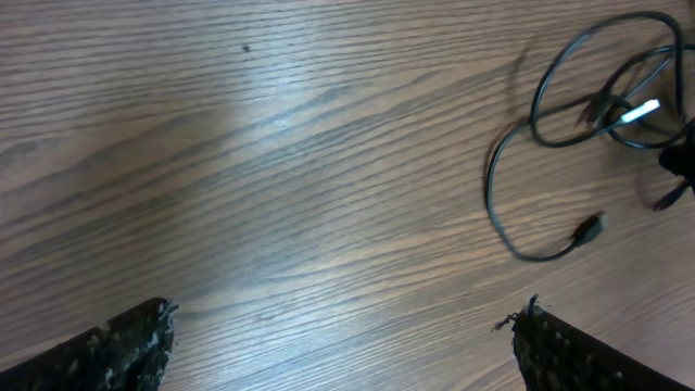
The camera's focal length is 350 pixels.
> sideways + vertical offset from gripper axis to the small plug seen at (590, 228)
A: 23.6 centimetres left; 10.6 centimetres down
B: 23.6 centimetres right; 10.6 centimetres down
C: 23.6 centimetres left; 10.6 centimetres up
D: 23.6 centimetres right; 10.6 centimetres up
B: 23.6 centimetres right; 10.6 centimetres down
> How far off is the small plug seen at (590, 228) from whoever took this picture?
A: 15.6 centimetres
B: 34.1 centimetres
B: 34.1 centimetres
